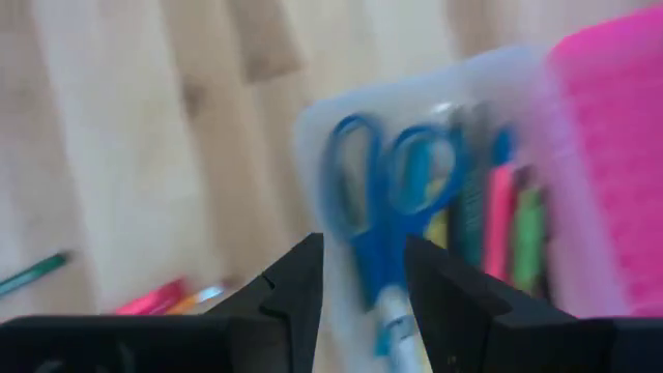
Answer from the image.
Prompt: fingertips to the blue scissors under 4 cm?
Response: no

